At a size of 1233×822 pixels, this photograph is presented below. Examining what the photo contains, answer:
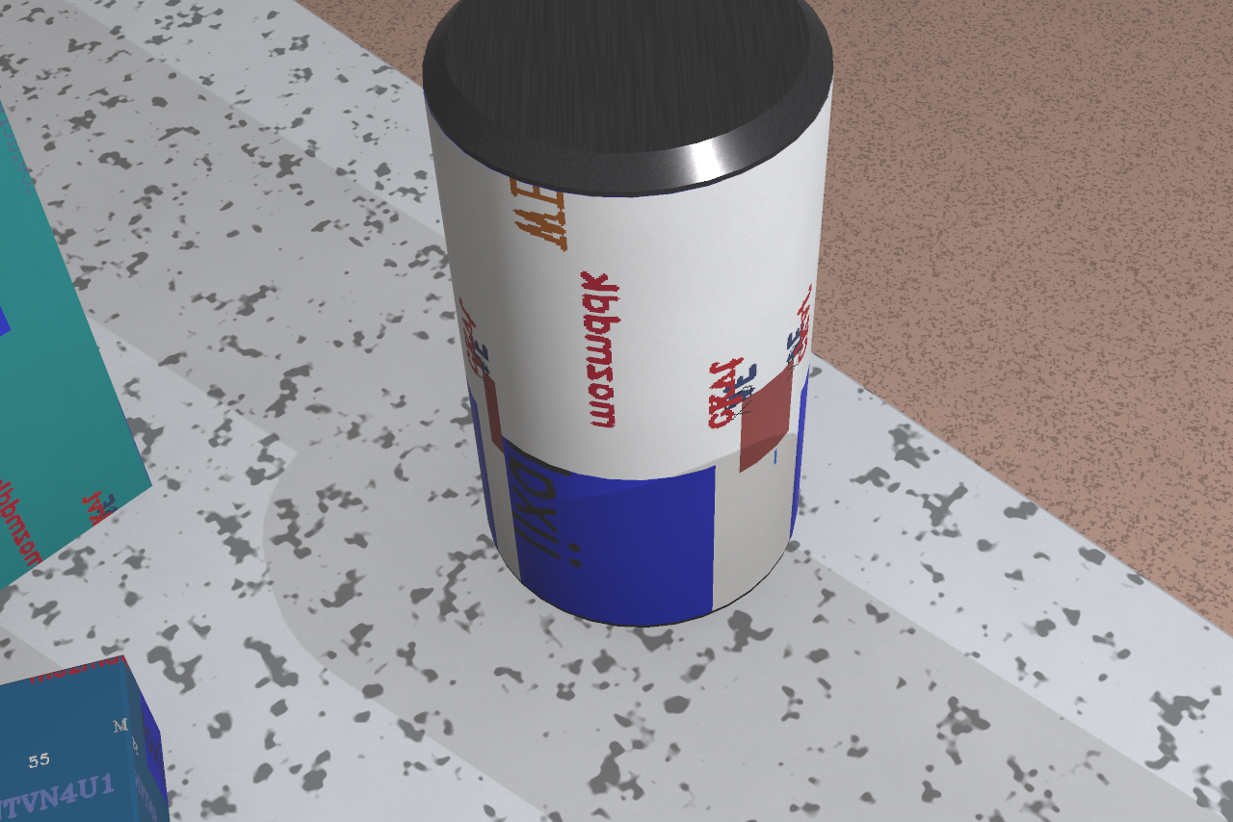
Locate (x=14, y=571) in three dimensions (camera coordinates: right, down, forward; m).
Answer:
(-0.126, 0.034, 0.338)

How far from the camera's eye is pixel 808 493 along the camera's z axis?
349 mm

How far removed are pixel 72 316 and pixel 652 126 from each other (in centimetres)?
13.5

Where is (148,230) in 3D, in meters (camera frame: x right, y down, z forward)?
(-0.120, -0.046, 0.413)

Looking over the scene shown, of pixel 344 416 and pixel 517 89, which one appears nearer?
pixel 517 89

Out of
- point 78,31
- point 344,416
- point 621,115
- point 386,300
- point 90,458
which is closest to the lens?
point 621,115

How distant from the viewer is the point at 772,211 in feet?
0.826

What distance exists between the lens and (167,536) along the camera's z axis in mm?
347

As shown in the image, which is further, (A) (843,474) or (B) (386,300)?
(B) (386,300)

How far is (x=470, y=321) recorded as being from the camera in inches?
11.05

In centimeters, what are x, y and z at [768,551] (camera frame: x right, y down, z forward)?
(3.0, 2.8, 32.3)

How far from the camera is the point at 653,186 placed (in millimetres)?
238

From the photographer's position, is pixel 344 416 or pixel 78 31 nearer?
pixel 344 416

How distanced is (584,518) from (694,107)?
8.7 centimetres

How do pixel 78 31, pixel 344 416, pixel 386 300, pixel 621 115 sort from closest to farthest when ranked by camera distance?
pixel 621 115, pixel 344 416, pixel 386 300, pixel 78 31

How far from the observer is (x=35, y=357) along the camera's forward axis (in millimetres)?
312

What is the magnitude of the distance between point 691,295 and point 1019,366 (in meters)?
0.978

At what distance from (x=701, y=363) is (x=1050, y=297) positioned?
1022 millimetres

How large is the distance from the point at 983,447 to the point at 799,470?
846mm

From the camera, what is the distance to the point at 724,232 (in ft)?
0.814

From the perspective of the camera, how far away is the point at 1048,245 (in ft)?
4.183

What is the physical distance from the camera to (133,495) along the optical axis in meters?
0.353

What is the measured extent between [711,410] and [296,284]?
0.157m
